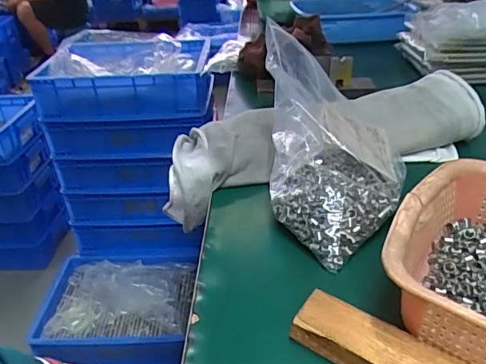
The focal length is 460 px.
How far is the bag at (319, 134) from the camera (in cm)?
51.6
